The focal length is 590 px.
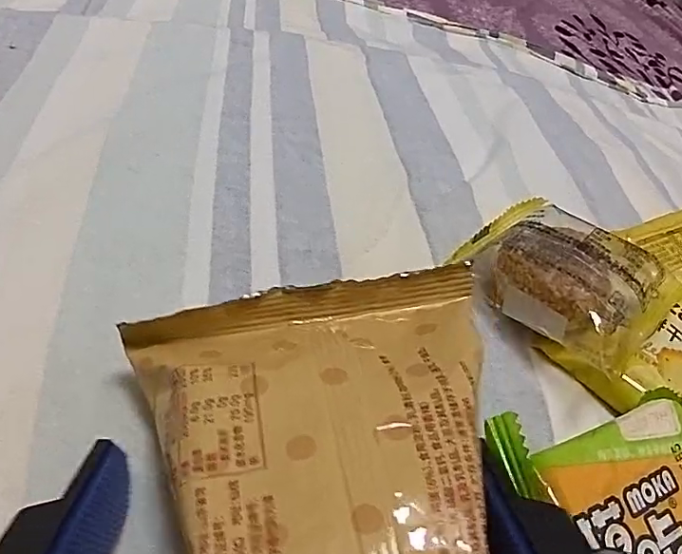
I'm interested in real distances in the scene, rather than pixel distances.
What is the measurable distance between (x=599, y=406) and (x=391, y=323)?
0.086 m

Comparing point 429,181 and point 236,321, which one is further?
point 429,181

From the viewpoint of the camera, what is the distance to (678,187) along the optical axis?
28.7cm

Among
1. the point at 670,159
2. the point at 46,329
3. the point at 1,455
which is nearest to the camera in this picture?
the point at 1,455

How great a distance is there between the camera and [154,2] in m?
0.382

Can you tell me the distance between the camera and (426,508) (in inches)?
3.52

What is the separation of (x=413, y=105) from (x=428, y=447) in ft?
0.654

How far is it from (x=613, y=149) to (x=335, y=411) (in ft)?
0.833

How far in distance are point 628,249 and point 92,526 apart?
0.530ft

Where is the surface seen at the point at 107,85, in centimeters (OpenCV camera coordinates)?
(-9.3, -7.9, 21.6)

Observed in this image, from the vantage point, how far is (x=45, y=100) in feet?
0.657

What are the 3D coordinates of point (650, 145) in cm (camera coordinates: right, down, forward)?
(19.1, -8.1, 31.7)

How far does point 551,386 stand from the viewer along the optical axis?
0.164 meters

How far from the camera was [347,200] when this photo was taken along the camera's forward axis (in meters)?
0.199

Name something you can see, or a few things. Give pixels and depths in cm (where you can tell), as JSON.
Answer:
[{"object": "clear-wrapped biscuit", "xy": [569, 278]}, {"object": "tan packet", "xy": [331, 535], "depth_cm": 8.6}]

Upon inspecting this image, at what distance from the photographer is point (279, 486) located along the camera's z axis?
0.301 ft

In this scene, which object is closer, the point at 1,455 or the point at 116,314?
the point at 1,455

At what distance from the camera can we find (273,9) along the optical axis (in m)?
0.416
